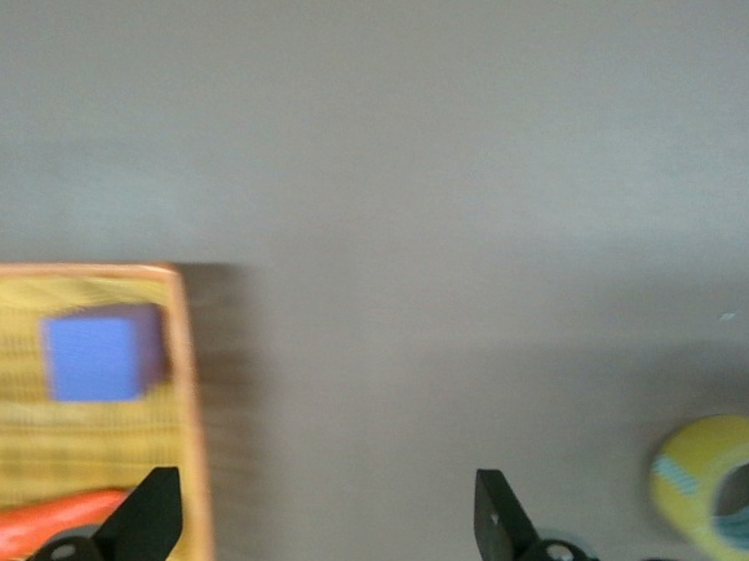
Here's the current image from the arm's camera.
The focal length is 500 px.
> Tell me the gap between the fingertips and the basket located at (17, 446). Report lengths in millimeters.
392 mm
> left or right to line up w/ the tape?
Right
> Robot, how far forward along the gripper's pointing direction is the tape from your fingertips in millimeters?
207 mm
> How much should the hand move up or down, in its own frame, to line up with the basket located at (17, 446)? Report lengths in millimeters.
79 mm down
